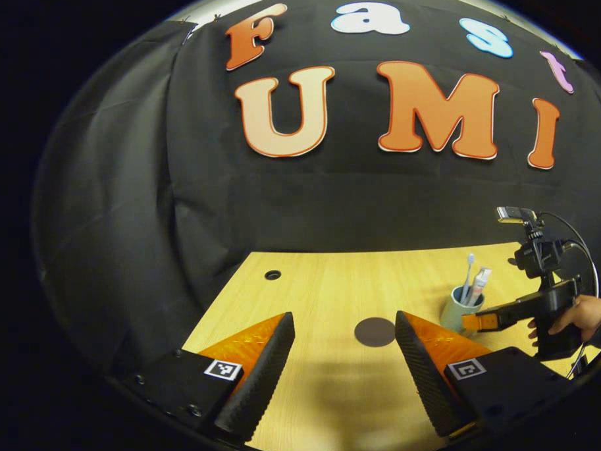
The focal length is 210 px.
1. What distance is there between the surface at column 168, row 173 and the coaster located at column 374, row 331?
Taking depth into account, the surface at column 168, row 173 and the coaster located at column 374, row 331 are 80 centimetres apart.
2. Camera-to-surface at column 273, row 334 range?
The photo places the surface at column 273, row 334 at a depth of 11 centimetres.
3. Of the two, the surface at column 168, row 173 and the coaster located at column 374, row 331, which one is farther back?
For the surface at column 168, row 173 versus the coaster located at column 374, row 331, the deeper object is the surface at column 168, row 173.
